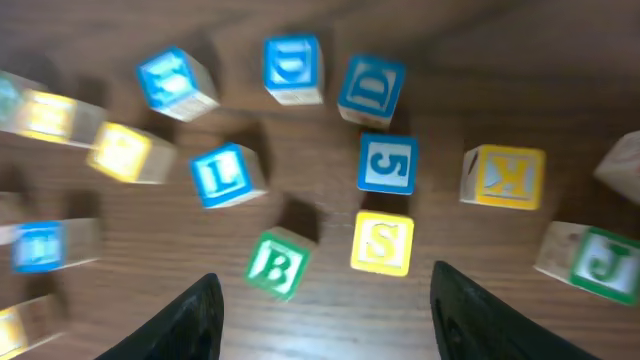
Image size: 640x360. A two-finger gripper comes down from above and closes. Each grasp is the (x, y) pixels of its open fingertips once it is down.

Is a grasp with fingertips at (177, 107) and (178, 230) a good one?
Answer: No

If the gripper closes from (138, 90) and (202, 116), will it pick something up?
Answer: No

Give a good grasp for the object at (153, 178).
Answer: [[130, 184], [155, 125]]

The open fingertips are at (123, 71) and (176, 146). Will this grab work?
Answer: No

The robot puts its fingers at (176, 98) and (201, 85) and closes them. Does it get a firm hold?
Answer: No

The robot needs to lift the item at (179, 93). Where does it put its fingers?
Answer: [[134, 97], [244, 86]]

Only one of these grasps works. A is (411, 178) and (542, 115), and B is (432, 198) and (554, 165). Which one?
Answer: B

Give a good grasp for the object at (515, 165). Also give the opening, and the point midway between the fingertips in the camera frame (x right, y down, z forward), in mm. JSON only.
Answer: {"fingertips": [[425, 209], [562, 154]], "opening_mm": 81, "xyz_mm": [101, 2, 185]}

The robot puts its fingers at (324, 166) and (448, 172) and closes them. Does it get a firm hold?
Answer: Yes

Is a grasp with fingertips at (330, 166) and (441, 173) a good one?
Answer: Yes

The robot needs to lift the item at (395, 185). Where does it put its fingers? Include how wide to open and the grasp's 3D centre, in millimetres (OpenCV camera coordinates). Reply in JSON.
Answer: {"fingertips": [[341, 164], [430, 172]], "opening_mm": 52, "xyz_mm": [41, -6, 195]}

